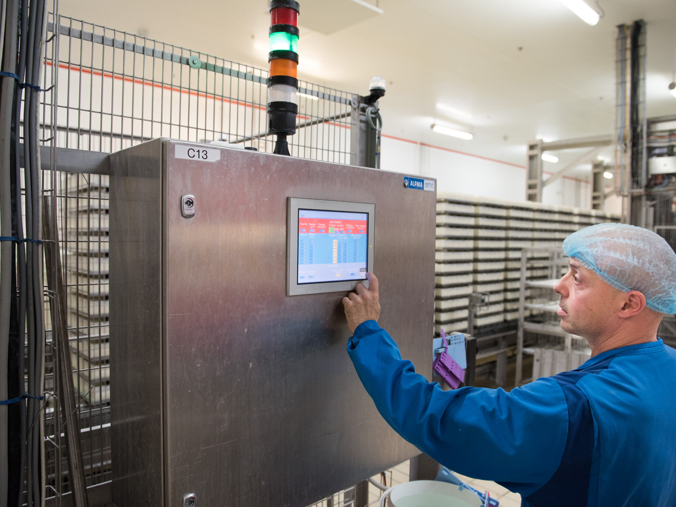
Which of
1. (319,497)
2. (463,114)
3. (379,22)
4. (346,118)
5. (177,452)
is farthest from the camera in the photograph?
(463,114)

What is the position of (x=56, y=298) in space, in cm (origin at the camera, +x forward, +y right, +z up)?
(130, -76, -12)

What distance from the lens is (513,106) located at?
9.35 m

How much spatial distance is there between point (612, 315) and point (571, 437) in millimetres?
344

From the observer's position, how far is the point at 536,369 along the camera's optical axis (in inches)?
196

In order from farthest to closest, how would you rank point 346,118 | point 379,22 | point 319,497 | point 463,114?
1. point 463,114
2. point 379,22
3. point 346,118
4. point 319,497

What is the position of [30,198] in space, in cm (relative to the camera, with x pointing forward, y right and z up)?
(120, -76, 14)

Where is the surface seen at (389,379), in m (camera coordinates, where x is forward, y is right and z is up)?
(1.24, 0.14, -0.33)

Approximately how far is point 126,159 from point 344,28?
458 centimetres

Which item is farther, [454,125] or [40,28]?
[454,125]

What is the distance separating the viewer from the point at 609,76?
7506mm

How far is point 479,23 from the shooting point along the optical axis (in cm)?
565

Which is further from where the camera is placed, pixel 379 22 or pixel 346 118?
pixel 379 22

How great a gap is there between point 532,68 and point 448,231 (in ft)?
13.1

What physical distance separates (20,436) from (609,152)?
1607 cm

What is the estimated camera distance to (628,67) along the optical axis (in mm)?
5904

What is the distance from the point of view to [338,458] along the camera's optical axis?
5.12ft

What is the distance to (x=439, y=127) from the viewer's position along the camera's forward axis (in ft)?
34.6

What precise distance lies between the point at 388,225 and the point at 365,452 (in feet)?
2.60

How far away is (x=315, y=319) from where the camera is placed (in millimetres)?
1434

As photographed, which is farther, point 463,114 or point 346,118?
point 463,114

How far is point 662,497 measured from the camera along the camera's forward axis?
105 centimetres

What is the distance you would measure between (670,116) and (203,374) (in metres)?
6.61
